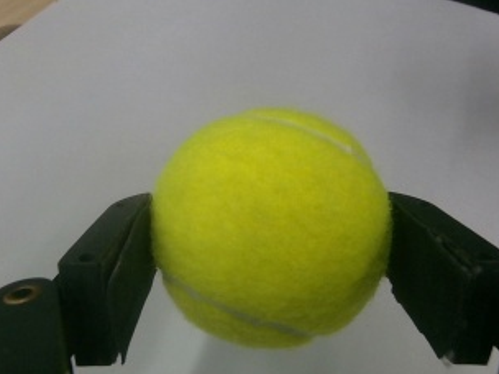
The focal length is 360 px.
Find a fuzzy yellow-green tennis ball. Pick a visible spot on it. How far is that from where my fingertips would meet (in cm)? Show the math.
Where the fingertips would meet: pixel (263, 218), depth ≈ 11.4 cm
Fuzzy yellow-green tennis ball: pixel (270, 232), depth ≈ 6.7 cm
Forward = object depth - fingertip depth = 6.7 - 11.4 = -4.7 cm
Right of the fingertips ≈ -0.3 cm
Down from the fingertips ≈ -0.1 cm
Straight-line distance = sqrt(forward^2 + right^2 + down^2) = sqrt((-4.7)^2 + (-0.3)^2 + (-0.1)^2) = 4.7 cm
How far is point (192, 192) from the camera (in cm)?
7.2
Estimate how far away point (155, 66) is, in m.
0.286
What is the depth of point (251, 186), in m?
0.068
